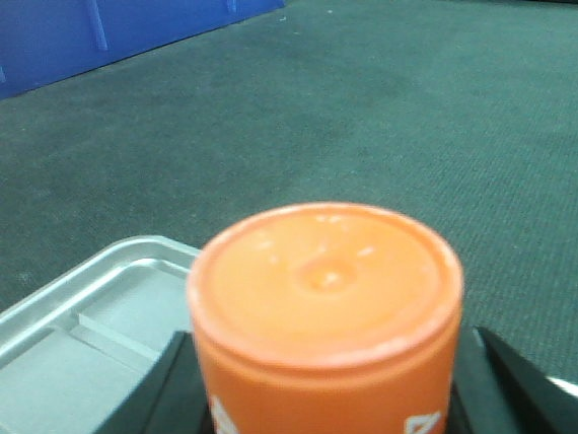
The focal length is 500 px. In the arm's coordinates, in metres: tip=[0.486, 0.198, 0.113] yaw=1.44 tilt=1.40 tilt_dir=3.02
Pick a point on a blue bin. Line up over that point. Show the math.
Blue bin: at (53, 41)
Where the gripper would land: (325, 353)
Gap right in the picture: about -0.220 m
Gap up in the picture: about 0.351 m
Picture right, in the arm's axes = (cos(yaw), sin(yaw)) = (cos(1.44), sin(1.44)) = (0.130, 0.991)
Picture up, in the arm's axes = (-sin(yaw), cos(yaw)) = (-0.991, 0.130)
Move = gap right * picture right + gap up * picture up = -0.220 * (0.130, 0.991) + 0.351 * (-0.991, 0.130) = (-0.376, -0.172) m
New position = tip + move = (0.486, 0.198) + (-0.376, -0.172) = (0.110, 0.026) m
Distance to move = sqrt((-0.376)^2 + (-0.172)^2) = 0.413 m
Lined up already (within 0.02 m)? 0.413 >= 0.02, so no
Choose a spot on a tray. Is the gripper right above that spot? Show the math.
Tray: at (84, 339)
Where the gripper would land: (325, 353)
Gap right in the picture: about -0.085 m
Gap up in the picture: about 0.045 m
Picture right, in the arm's axes = (cos(yaw), sin(yaw)) = (cos(1.44), sin(1.44)) = (0.130, 0.991)
Picture up, in the arm's axes = (-sin(yaw), cos(yaw)) = (-0.991, 0.130)
Move = gap right * picture right + gap up * picture up = -0.085 * (0.130, 0.991) + 0.045 * (-0.991, 0.130) = (-0.056, -0.078) m
New position = tip + move = (0.486, 0.198) + (-0.056, -0.078) = (0.430, 0.120) m
Distance to move = sqrt((-0.056)^2 + (-0.078)^2) = 0.096 m
Lined up (within 0.02 m)? 0.096 >= 0.02, so no
